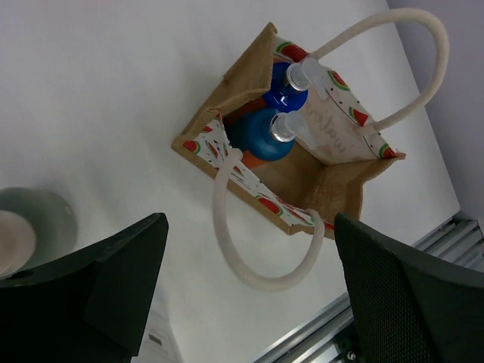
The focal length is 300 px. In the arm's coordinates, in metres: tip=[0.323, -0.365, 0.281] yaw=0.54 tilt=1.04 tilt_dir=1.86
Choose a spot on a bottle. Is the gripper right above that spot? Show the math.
Bottle: at (265, 134)
Where the gripper would land: (210, 219)
Offset right in the picture ≈ 0.061 m
Offset up in the picture ≈ 0.081 m
Picture right, in the arm's axes = (cos(yaw), sin(yaw)) = (cos(0.54), sin(0.54)) = (0.858, 0.514)
Picture up, in the arm's axes = (-sin(yaw), cos(yaw)) = (-0.514, 0.858)
Move = offset right × picture right + offset up × picture up = 0.061 × (0.858, 0.514) + 0.081 × (-0.514, 0.858) = (0.011, 0.101) m
Goal = tip + move = (0.323, -0.365) + (0.011, 0.101) = (0.334, -0.264) m
Distance to move = √(0.011² + 0.101²) = 0.102 m
Lined up (within 0.02 m)? 0.102 ≥ 0.02, so no
